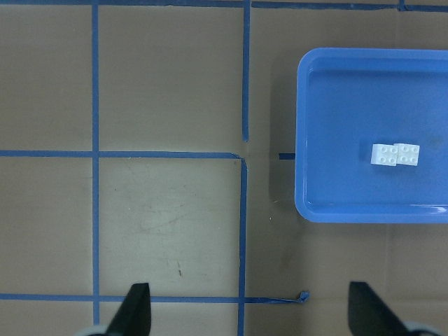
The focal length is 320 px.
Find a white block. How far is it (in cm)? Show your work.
Pixel: (385, 154)
Edges: (371, 153), (397, 156)
Apparent span = sqrt((397 - 371)**2 + (156 - 153)**2) = 26 px
True span ~ 3.9 cm
Distance from the camera = focal length * true span / apparent span = 320 * 3.9 / 26 = 48.0 cm
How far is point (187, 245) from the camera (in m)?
0.529
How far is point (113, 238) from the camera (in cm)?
52.8
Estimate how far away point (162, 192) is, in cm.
52.4
